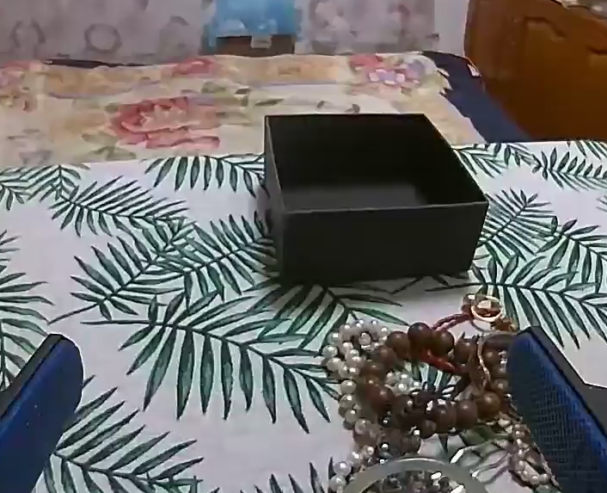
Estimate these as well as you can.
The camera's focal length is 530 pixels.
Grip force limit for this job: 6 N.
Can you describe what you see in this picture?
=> An empty open box stands on a white cloth with a green leaf print, with a pile of beaded jewellery in front of it, gripper fingers at both sides and a floral-covered surface behind.
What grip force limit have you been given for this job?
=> 6 N.
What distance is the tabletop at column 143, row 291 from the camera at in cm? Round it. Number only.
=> 32
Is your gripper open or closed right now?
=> It is open.
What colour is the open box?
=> The open box is black.
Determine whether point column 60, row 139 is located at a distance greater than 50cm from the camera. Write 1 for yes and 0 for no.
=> 1
